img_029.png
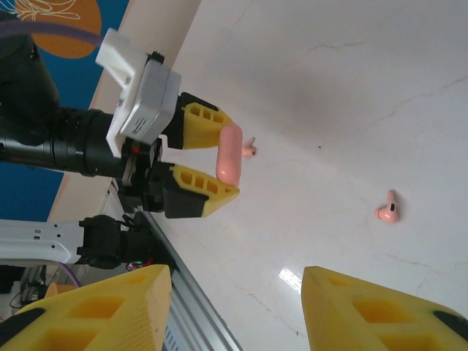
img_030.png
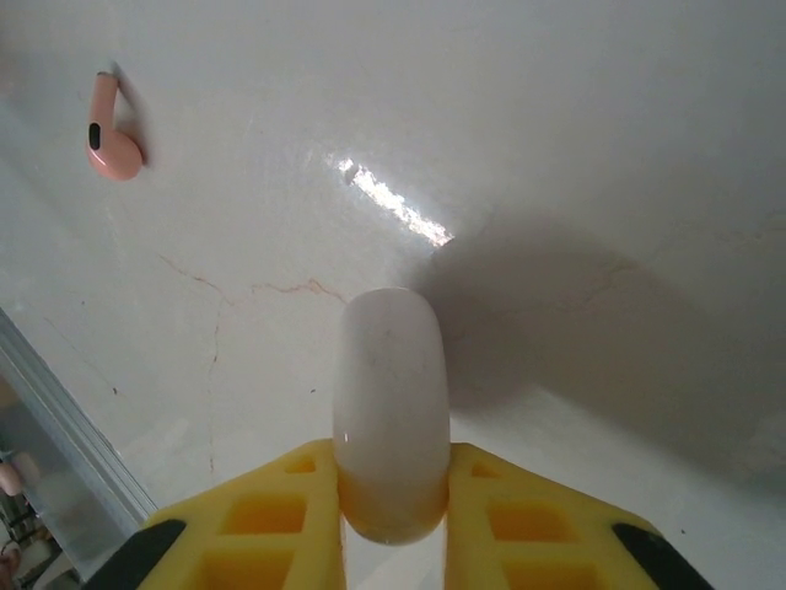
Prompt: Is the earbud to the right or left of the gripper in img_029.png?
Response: right

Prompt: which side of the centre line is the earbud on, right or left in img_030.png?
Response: left

